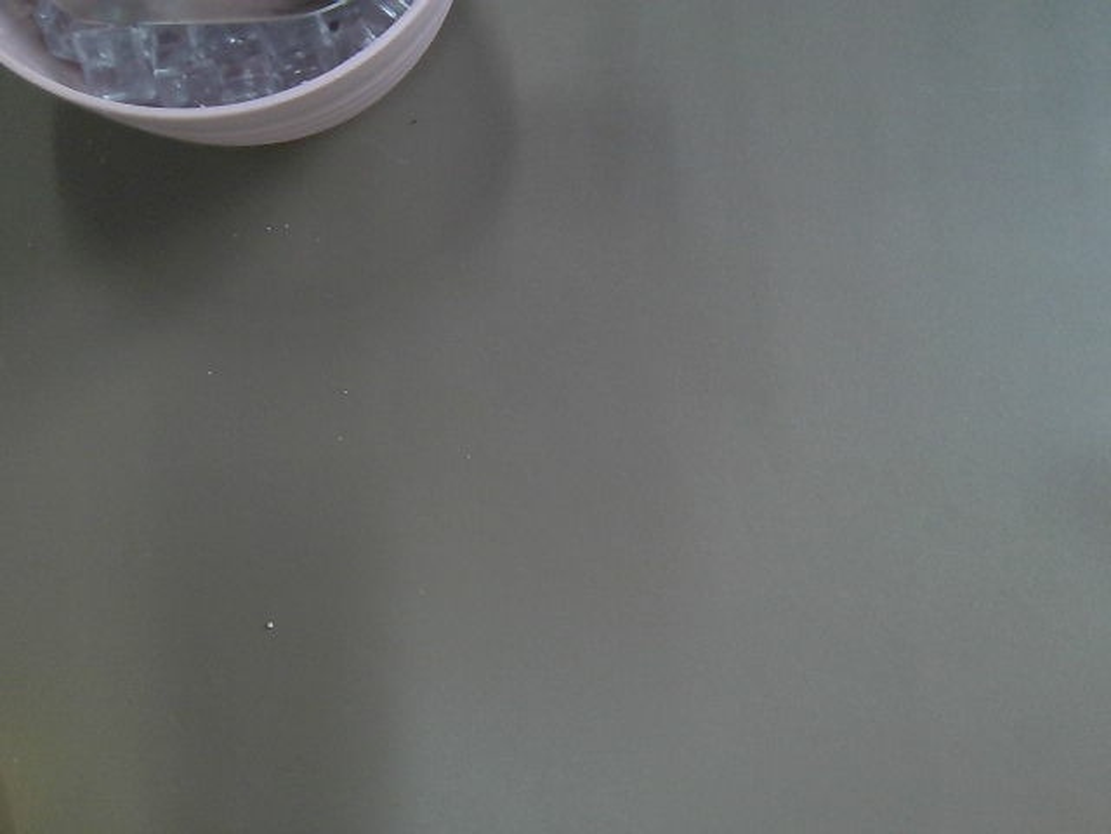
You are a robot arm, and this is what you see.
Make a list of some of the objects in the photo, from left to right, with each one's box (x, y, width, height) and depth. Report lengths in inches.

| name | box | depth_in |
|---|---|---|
| pink bowl | [0, 0, 451, 146] | 11.0 |
| clear plastic cube | [73, 28, 83, 75] | 11.7 |

